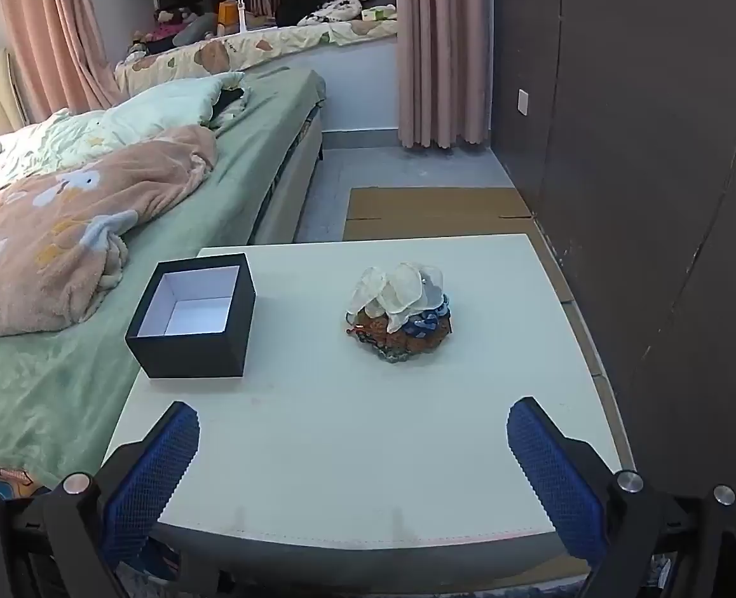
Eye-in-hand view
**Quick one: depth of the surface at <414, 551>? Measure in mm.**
242 millimetres

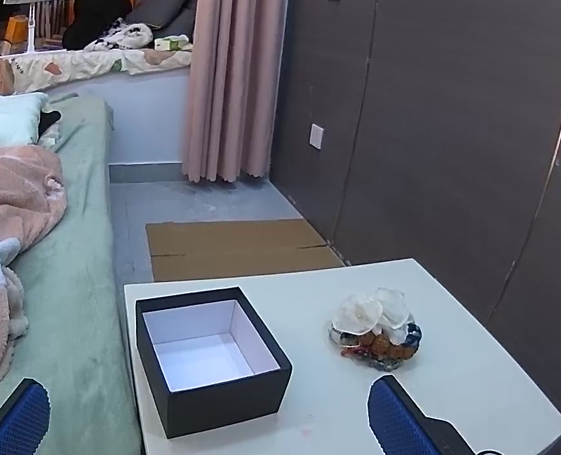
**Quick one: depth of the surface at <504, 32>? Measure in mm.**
766 millimetres

